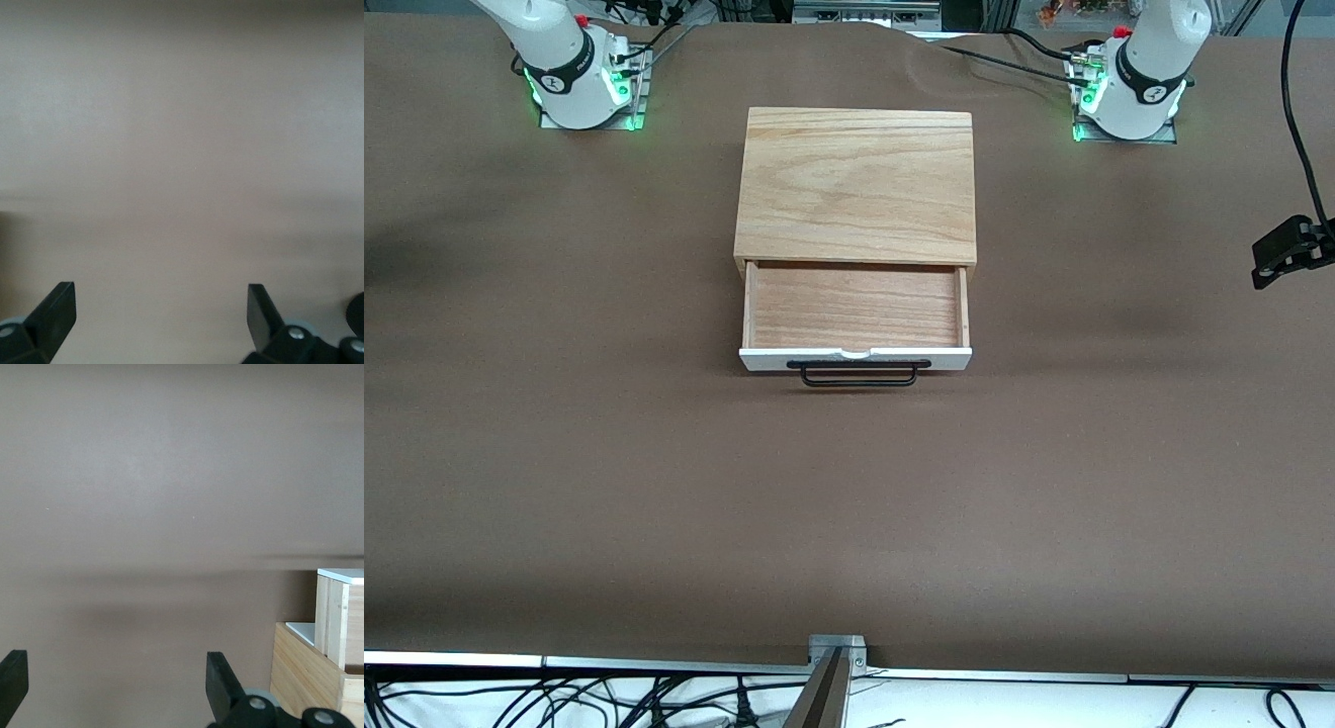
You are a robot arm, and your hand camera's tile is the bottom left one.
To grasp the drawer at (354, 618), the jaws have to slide right.
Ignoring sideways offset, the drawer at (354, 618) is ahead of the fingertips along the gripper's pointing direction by 0.273 m.
